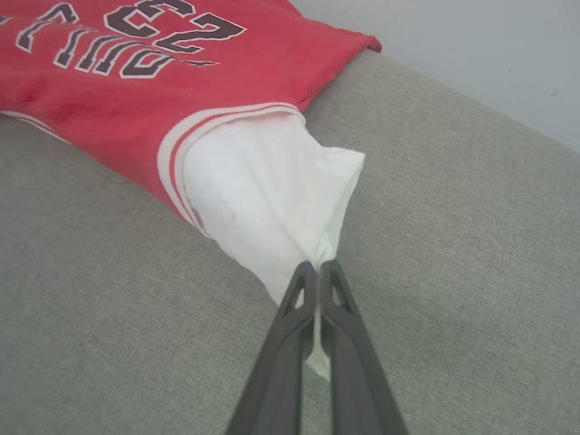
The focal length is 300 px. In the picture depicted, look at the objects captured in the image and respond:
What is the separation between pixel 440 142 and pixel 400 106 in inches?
1.92

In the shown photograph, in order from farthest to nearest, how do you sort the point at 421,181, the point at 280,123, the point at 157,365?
the point at 421,181 > the point at 157,365 > the point at 280,123

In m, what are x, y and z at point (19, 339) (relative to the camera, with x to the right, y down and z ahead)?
(-0.168, 0.076, 0.189)

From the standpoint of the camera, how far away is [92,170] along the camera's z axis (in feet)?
0.734

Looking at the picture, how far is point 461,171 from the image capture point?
0.234 meters

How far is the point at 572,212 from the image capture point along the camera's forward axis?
0.226m

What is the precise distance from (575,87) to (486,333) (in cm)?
37.9

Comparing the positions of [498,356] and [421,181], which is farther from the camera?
[421,181]

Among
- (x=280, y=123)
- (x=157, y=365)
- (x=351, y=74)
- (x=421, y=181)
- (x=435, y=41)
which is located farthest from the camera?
(x=435, y=41)

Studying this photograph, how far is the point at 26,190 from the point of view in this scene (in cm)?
21.9

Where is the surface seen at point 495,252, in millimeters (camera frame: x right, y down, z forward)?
(148, 25, 205)

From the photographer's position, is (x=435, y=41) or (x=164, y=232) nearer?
(x=164, y=232)

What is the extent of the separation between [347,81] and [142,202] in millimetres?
200

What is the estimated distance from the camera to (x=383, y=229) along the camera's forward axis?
0.208 metres

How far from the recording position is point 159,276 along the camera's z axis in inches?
7.73

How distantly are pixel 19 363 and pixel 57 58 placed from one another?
0.196 m

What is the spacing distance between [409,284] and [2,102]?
0.302 meters

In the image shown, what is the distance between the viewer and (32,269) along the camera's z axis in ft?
0.659

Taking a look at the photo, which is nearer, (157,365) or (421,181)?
(157,365)

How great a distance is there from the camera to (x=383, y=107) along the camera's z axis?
10.22 inches

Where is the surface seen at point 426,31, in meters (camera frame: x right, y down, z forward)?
(0.183, -0.252, 0.385)

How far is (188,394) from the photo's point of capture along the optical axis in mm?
175

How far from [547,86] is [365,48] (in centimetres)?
27.5
